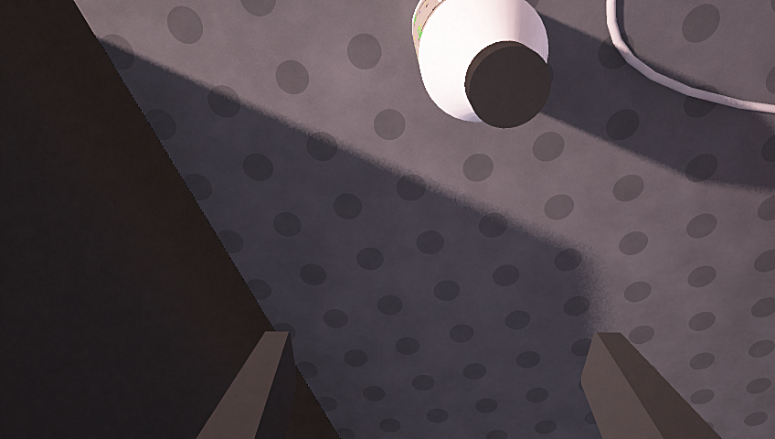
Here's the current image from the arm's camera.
The left/right displacement of the bottle relative to the tool tip is twenty-seven millimetres to the right.
Right now, the surface at (146, 398) is three hundred eighty-two millimetres from the gripper tips.
Compared with the jaws, the surface at (56, 101) is off to the left.
Lining my fingers up with the surface at (691, 6) takes a sideways move of two hundred one millimetres to the right.
In the gripper frame, the vertical correction needed to align with the bottle is thirty-seven millimetres up.
